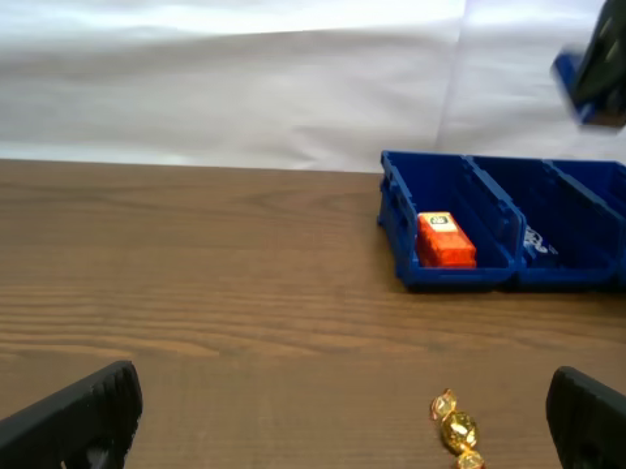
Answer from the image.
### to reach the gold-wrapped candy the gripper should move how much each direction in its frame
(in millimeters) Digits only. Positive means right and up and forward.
[69, -153, 117]

